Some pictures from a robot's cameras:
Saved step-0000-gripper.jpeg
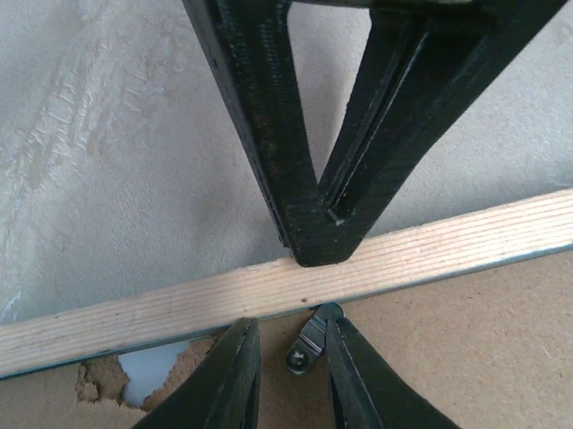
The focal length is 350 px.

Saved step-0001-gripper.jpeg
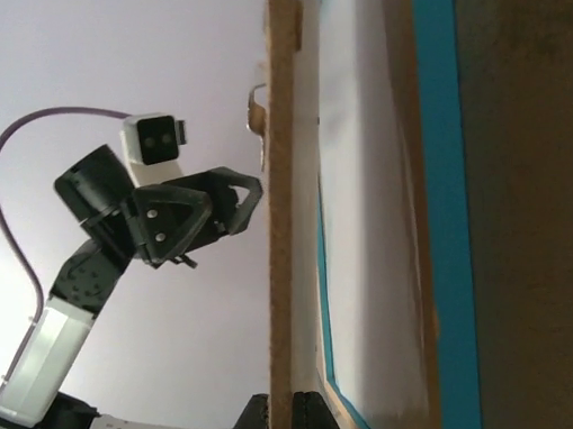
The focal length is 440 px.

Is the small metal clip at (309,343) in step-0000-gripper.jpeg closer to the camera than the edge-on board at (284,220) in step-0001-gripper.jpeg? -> Nope
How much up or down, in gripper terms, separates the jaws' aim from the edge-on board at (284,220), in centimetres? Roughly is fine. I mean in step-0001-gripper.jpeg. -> Up: 5 cm
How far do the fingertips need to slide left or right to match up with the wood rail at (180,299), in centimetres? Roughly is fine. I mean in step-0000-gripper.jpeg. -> Left: 3 cm
